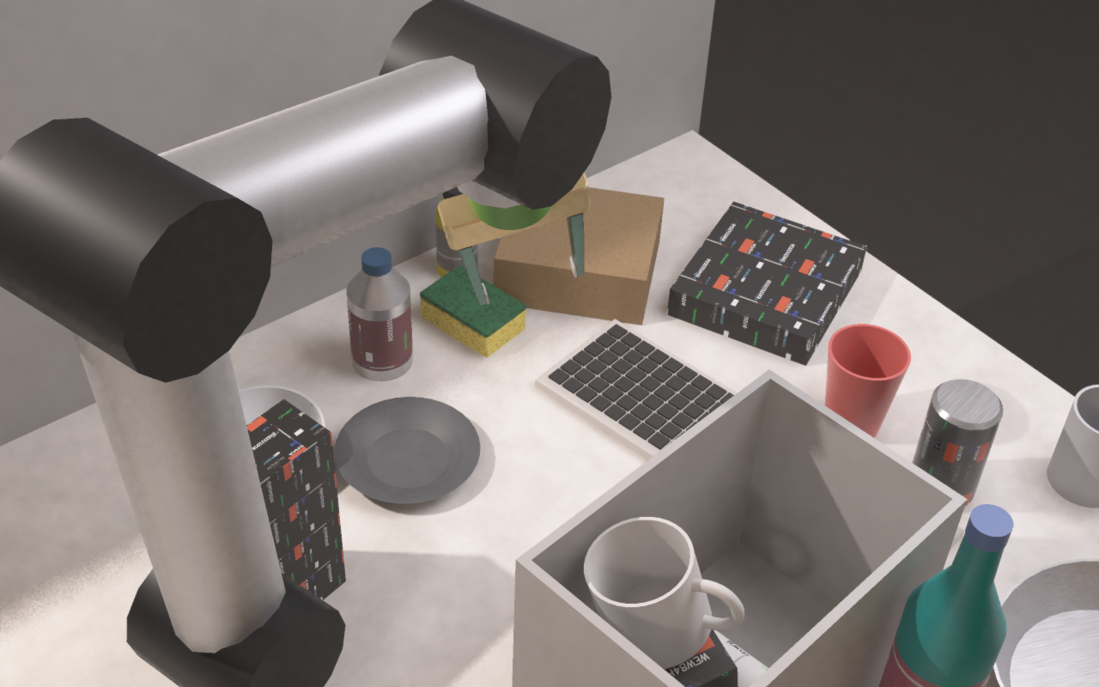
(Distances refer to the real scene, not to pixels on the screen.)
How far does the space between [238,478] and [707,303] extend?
77.2cm

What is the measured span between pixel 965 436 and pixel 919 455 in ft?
0.224

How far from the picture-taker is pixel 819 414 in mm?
1229

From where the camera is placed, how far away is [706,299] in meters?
1.599

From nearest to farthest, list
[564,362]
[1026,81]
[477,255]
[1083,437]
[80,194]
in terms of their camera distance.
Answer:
1. [80,194]
2. [1083,437]
3. [564,362]
4. [477,255]
5. [1026,81]

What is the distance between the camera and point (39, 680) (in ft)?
4.157

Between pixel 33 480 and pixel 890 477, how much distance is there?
31.91 inches

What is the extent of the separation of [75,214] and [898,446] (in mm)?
968

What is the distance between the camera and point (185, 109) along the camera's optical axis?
1.374 m

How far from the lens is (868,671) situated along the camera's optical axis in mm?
1217

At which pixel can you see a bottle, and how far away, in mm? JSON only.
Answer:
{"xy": [379, 319], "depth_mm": 1486}

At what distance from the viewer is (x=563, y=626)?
1097 millimetres

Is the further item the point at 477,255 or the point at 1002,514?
the point at 477,255

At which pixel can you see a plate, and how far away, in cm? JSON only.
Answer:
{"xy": [407, 450], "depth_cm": 147.1}

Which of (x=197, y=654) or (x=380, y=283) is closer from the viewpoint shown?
(x=197, y=654)

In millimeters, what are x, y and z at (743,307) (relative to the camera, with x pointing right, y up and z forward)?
(209, 39, 1592)

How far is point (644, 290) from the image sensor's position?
1588 mm

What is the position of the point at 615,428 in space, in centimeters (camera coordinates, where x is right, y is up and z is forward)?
(6.6, -8.6, 148.9)

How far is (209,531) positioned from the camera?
937mm
